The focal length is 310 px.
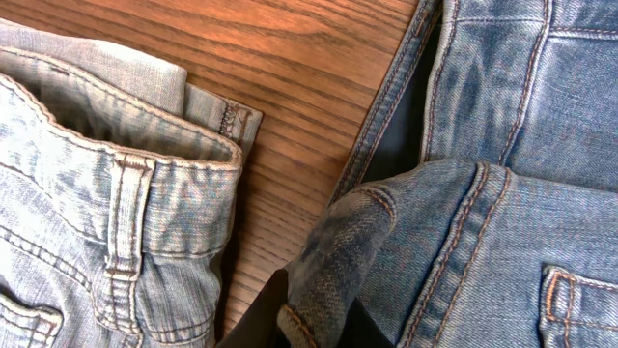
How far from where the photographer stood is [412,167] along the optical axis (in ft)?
0.456

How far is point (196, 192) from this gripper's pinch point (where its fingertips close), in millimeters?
53

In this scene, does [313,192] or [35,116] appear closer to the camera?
[35,116]

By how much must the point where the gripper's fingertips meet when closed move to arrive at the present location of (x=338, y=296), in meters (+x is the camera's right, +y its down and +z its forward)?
(0.008, -0.005, -0.022)

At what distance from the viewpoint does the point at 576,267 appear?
126 mm

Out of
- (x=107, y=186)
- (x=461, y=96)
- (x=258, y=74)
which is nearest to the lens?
(x=107, y=186)

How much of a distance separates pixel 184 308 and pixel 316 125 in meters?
0.101

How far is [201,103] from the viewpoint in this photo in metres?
0.151

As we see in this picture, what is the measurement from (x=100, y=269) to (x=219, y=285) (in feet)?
0.154

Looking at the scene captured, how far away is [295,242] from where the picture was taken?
0.159m

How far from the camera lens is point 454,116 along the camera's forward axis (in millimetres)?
132

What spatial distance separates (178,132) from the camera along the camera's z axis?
0.139 m

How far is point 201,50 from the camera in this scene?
15.8cm

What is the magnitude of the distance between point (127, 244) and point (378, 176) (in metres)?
0.106

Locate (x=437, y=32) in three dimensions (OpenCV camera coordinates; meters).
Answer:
(0.055, -0.061, 0.134)

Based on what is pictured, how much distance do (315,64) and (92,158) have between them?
10.0 centimetres

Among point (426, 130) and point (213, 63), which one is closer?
point (426, 130)

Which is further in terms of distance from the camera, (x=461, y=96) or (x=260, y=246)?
(x=260, y=246)

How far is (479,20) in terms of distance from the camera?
127 millimetres

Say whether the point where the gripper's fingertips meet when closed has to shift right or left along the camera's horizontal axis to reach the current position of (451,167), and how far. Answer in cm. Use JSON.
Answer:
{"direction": "right", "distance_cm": 5.8}

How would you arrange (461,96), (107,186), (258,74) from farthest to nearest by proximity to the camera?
(258,74)
(461,96)
(107,186)

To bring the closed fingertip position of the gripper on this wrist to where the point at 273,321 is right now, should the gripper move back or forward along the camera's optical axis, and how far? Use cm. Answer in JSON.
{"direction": "back", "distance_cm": 3.1}

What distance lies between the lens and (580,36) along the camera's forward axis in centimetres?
12.2

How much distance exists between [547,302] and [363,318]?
10.8 centimetres

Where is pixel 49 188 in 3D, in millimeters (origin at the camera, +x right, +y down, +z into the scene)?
(-102, 5, 121)

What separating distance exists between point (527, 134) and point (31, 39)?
0.787 feet

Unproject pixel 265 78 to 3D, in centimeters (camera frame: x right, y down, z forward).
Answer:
(-2.2, -4.7, 15.4)
